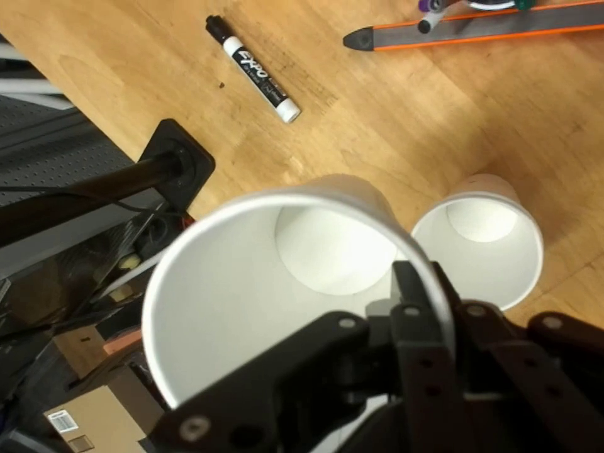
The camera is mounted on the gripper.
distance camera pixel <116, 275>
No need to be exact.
1916mm
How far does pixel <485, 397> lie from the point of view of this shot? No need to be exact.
94mm
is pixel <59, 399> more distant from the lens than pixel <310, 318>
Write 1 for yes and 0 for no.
1
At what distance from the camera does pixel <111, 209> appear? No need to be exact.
1338mm
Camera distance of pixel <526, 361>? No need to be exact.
94mm
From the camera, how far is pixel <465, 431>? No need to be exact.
74mm
